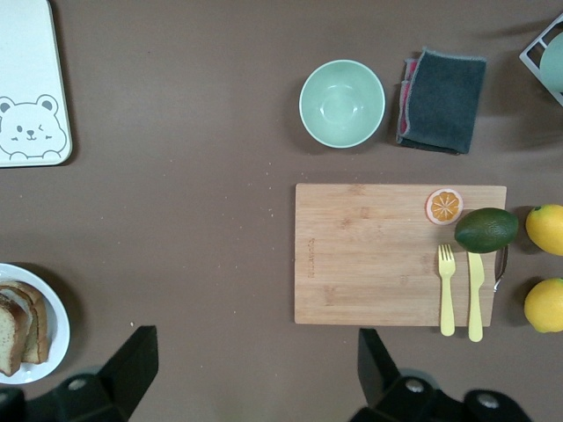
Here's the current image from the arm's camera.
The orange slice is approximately 5.5cm in width.
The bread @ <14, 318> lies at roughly 53.3cm from the camera.
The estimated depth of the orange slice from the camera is 52.9cm.
